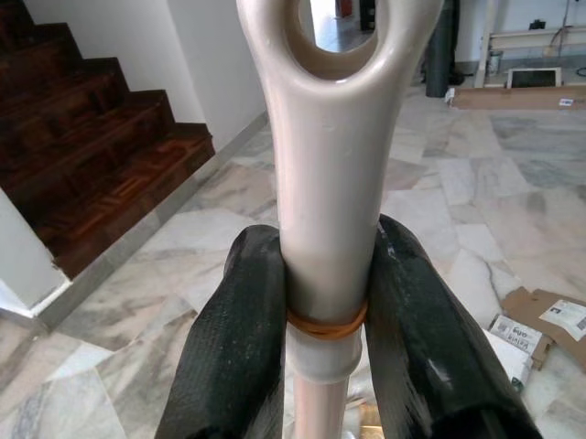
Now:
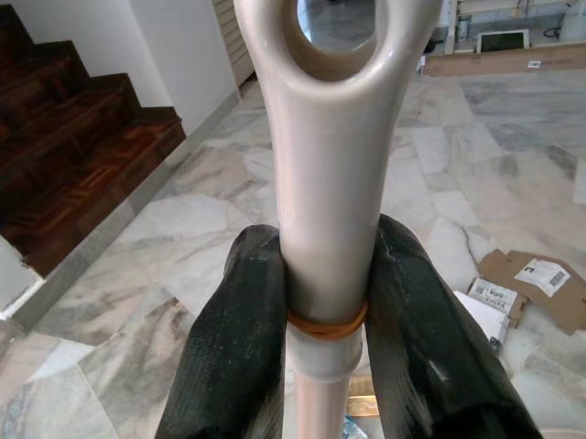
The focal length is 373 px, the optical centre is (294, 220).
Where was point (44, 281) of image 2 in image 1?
[71, 283]
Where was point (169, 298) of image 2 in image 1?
[188, 310]
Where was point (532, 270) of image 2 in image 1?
[558, 311]
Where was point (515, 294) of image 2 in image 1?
[539, 334]
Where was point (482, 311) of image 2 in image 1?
[503, 349]
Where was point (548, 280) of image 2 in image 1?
[576, 323]
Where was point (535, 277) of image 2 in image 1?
[561, 319]
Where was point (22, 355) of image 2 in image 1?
[44, 354]
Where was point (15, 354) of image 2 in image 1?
[37, 352]
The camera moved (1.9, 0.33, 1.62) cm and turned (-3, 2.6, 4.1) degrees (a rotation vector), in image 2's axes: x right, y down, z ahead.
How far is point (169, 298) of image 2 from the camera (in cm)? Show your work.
Match in image 1: (188, 310)
Lens distortion: small
Corrected for the turn = (188, 310) rotated by (3, -2.6, -4.1) degrees = (177, 299)
Disparity in x = 177 - 169 = 8 px, too small to triangulate
Depth by eye ≈ 114.4 cm
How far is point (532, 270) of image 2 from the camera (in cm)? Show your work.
Match in image 1: (558, 311)
Lens distortion: small
Corrected for the turn = (558, 311) rotated by (3, -2.6, -4.1) degrees = (536, 270)
Disparity in x = 536 - 532 = 4 px, too small to triangulate
Depth by eye ≈ 93.0 cm
